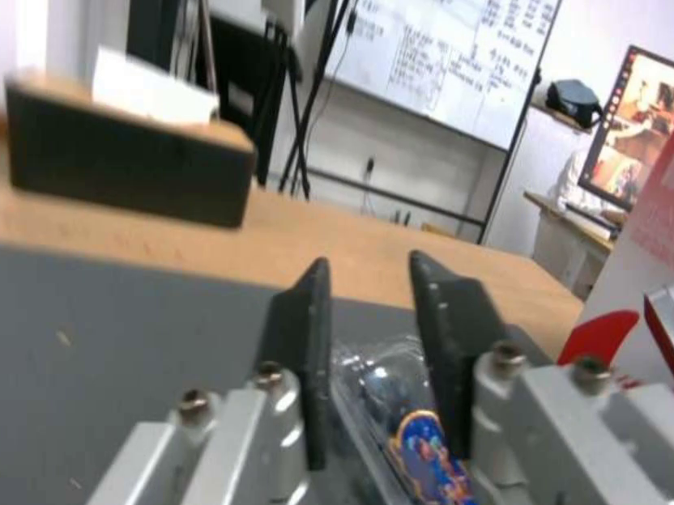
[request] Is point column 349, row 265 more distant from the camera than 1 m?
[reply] Nope
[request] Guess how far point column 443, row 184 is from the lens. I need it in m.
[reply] 3.04
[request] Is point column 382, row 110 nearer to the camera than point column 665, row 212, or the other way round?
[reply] point column 665, row 212
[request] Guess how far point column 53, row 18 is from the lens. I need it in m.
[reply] 0.50
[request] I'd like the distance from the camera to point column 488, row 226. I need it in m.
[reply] 2.97
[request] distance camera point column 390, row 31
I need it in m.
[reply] 2.41
